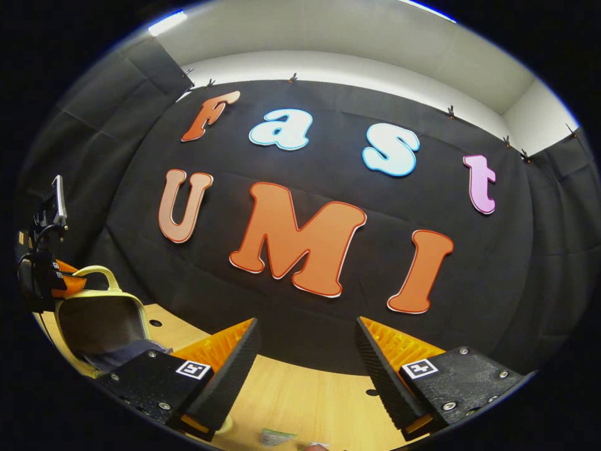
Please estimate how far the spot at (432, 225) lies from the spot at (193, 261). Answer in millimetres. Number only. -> 821
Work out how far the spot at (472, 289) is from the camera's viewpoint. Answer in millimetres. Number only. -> 481
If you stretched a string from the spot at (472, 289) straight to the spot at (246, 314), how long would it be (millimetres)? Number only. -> 816
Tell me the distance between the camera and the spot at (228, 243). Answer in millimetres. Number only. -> 619
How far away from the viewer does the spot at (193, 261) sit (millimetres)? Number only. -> 640
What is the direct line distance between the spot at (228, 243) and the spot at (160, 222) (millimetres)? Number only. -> 369
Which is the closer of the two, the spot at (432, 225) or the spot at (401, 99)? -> spot at (432, 225)
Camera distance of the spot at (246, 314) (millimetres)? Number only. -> 604
